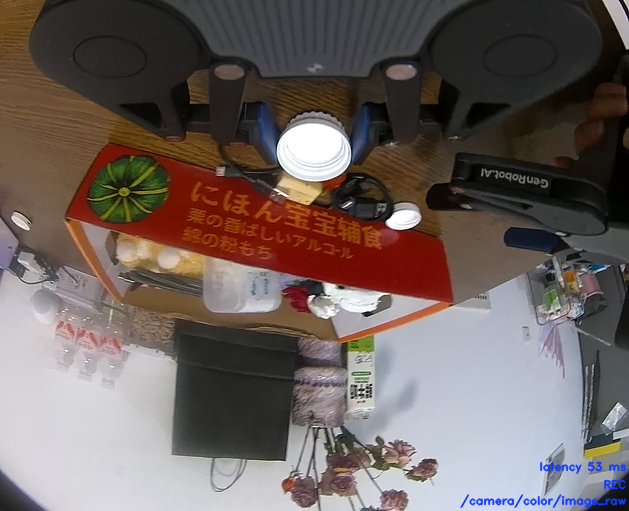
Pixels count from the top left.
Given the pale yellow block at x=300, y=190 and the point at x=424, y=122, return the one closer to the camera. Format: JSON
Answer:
{"value": "point at x=424, y=122"}
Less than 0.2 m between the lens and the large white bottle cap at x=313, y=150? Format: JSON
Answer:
{"value": true}
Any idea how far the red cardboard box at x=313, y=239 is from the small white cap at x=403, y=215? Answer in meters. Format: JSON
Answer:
{"value_m": 0.084}
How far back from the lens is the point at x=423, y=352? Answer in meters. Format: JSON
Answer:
{"value_m": 0.906}
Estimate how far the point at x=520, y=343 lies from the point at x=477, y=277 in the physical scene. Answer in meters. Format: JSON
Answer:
{"value_m": 1.281}
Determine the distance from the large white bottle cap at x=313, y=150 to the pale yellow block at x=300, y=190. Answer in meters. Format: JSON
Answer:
{"value_m": 0.074}
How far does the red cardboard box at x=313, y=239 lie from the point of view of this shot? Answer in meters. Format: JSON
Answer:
{"value_m": 0.216}
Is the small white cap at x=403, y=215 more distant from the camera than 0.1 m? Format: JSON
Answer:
{"value": true}
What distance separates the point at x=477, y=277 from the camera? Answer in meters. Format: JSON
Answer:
{"value_m": 0.394}
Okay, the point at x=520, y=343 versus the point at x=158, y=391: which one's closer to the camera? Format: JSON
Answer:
{"value": "point at x=158, y=391"}
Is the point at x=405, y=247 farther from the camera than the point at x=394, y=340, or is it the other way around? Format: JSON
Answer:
{"value": "point at x=394, y=340"}
